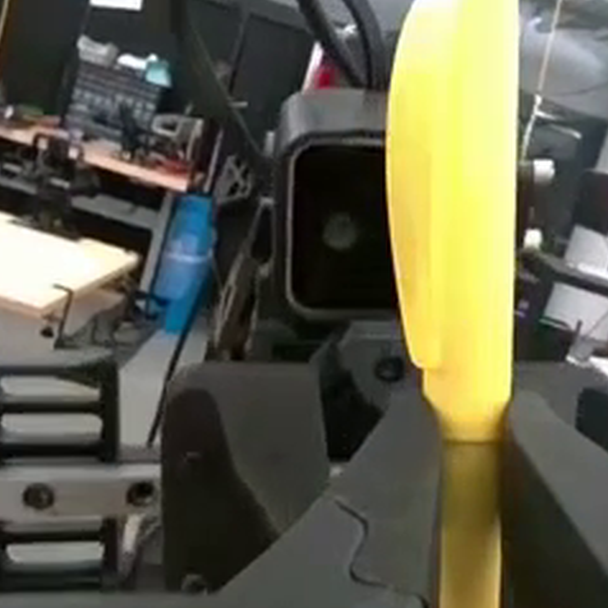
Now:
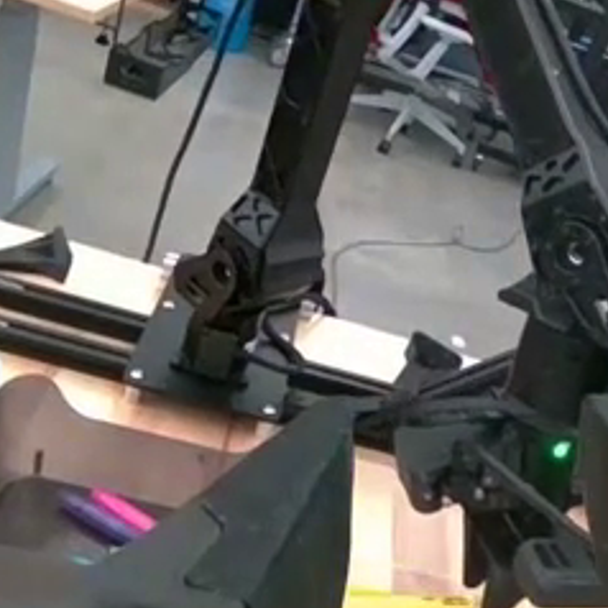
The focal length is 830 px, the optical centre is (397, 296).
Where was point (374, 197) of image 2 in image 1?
hidden
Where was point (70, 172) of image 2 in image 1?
hidden
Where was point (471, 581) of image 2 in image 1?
out of view
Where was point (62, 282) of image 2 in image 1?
out of view
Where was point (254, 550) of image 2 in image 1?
on the gripper
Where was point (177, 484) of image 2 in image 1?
out of view
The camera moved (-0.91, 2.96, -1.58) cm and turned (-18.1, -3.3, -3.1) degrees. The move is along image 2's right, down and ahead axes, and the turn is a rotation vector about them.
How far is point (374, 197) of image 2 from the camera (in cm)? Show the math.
Match in image 1: hidden, so can't triangulate
Depth ≈ 338.1 cm
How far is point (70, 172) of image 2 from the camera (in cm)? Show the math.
Match in image 1: hidden, so can't triangulate
Depth ≈ 268.5 cm
